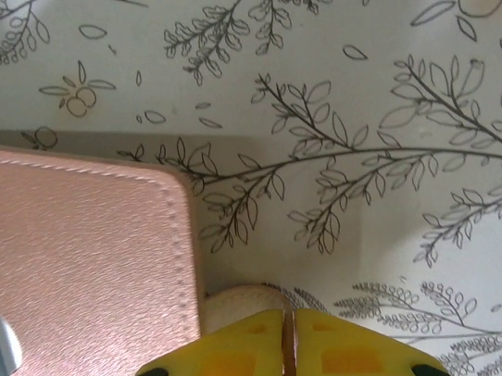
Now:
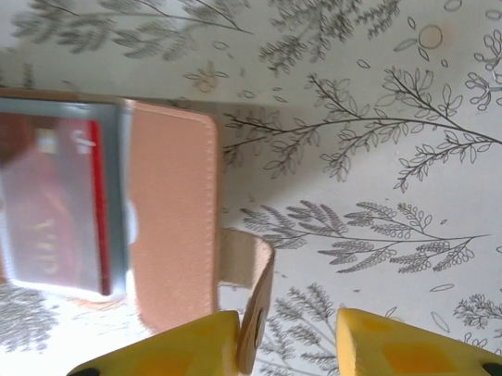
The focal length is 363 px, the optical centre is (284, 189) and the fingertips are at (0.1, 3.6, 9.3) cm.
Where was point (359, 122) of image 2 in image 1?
[352, 157]
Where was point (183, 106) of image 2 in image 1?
[47, 142]
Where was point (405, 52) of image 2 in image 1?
[432, 26]
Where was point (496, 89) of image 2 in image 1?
out of view
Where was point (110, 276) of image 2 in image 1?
out of view
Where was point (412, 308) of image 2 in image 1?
out of view
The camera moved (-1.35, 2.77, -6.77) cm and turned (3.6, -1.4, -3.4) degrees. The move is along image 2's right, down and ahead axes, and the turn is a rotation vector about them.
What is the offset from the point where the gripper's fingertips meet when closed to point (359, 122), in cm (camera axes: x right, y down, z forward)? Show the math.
Match in image 1: (352, 157)
Lens distortion: small
Without the rotation = (352, 157) rotated by (-3.6, 1.4, 3.4) degrees = (362, 184)
Parallax in y = 184 - 122 = 62 px
Pixels from centre = 184 - 189 = -5 px
Depth = (focal length · move down - pixels from centre · move ahead) / parallax = (363 · 2.77 - (-5) · (-6.77)) / 62 = (1005.51 - 33.85) / 62 = 971.66 / 62 = 15.7 cm
Right of the camera = (x - centre x) · depth / focal length = (359 - 284) · 15.7 / 363 = 3.2 cm
Down from the camera = (y - centre y) · depth / focal length = (122 - 189) · 15.7 / 363 = -2.9 cm
Offset = (right, down, depth) - fingertips = (3.2, -2.9, 15.7) - (0.1, 3.6, 9.3) = (3.1, -6.5, 6.4) cm
Would closing now pinch that exact spot? no
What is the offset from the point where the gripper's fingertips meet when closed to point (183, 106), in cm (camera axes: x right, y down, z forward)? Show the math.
Match in image 1: (47, 142)
Lens distortion: small
Without the rotation = (47, 142) rotated by (-3.6, 1.4, 3.4) degrees = (64, 152)
Parallax in x = 64 - 183 = -119 px
Pixels from centre = 64 - 284 = -220 px
Depth = (focal length · move right - pixels from centre · move ahead) / parallax = (363 · (-1.35) - (-220) · (-6.77)) / (-119) = (-490.05 - 1489.4) / (-119) = -1979.45 / (-119) = 16.6 cm
Right of the camera = (x - centre x) · depth / focal length = (183 - 284) · 16.6 / 363 = -4.6 cm
Down from the camera = (y - centre y) · depth / focal length = (106 - 189) · 16.6 / 363 = -3.8 cm
Offset = (right, down, depth) - fingertips = (-4.6, -3.8, 16.6) - (0.1, 3.6, 9.3) = (-4.7, -7.4, 7.3) cm
Would closing now pinch that exact spot? no
